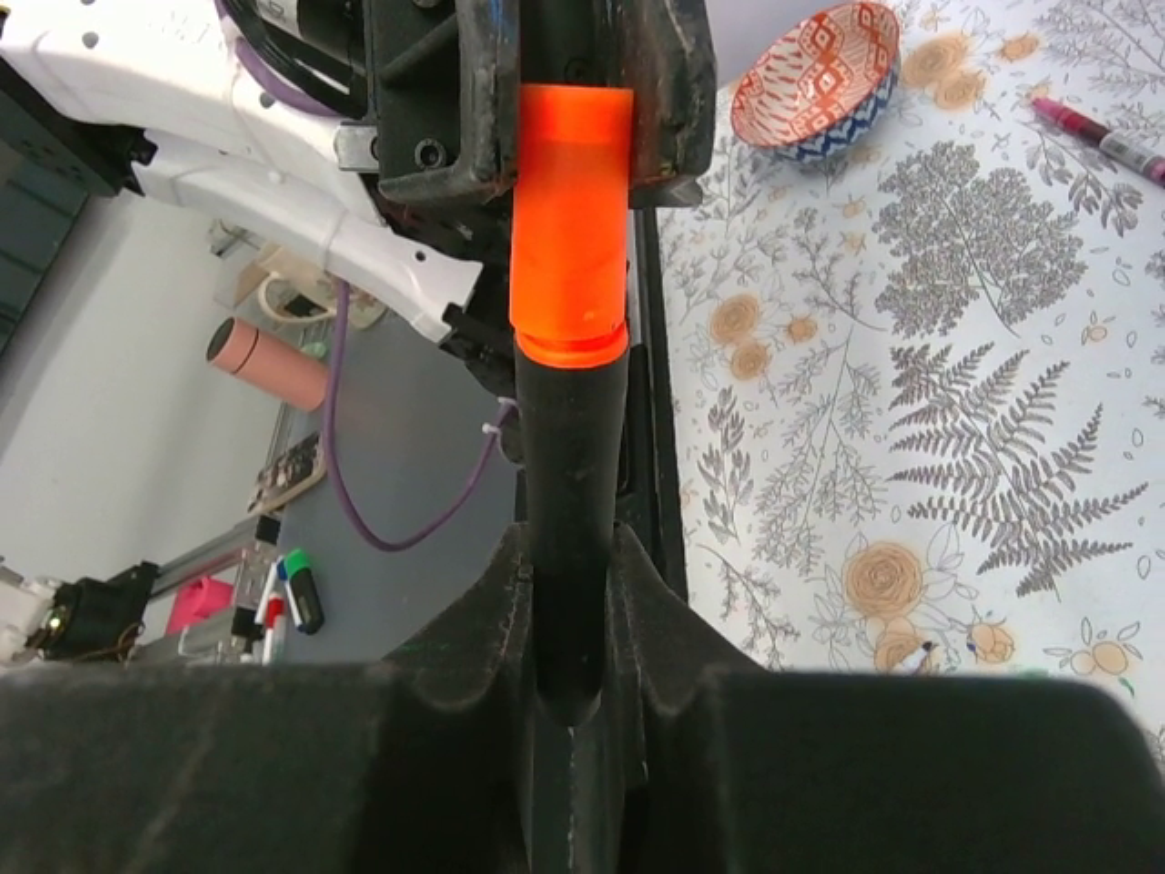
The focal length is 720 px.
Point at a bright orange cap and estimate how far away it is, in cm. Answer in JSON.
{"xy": [568, 264], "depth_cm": 8.7}
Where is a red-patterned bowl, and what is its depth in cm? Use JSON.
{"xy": [814, 91], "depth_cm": 51.9}
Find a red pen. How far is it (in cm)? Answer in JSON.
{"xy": [1114, 144], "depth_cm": 37.2}
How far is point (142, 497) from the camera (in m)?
2.112
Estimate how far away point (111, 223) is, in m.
2.311
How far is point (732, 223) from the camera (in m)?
0.544
